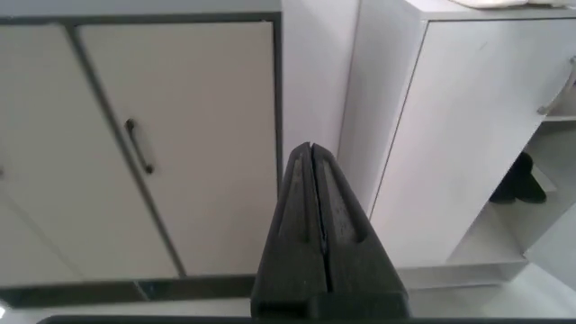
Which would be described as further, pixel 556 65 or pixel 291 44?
pixel 291 44

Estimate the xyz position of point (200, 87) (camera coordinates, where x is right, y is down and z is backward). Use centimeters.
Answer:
(-13.7, -12.3, -45.8)

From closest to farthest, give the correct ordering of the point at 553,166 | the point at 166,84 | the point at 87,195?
the point at 166,84, the point at 87,195, the point at 553,166

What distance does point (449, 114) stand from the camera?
1.699 ft

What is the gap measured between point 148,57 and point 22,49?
0.169 m

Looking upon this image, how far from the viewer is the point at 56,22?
1.260 ft

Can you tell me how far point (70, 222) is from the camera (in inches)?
25.18

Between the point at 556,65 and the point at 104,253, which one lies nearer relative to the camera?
the point at 556,65

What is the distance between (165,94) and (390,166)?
17.39 inches

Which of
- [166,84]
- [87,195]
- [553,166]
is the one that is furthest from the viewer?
[553,166]

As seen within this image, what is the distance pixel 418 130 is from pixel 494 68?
14.7 cm

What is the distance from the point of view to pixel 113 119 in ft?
1.584

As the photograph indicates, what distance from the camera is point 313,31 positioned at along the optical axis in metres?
0.695

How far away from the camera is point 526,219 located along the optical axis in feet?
2.832

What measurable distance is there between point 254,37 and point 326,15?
13.27 inches

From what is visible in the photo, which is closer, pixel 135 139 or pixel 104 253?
pixel 135 139

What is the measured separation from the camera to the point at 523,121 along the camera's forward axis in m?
0.539

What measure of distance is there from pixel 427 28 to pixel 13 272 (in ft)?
3.558

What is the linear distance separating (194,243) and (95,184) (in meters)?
0.262

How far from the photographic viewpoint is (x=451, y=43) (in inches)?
17.12

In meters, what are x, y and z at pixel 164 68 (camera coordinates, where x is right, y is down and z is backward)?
(-0.184, -0.146, -0.435)

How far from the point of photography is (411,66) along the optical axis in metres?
0.452

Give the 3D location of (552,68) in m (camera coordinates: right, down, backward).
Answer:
(0.436, -0.160, -0.474)
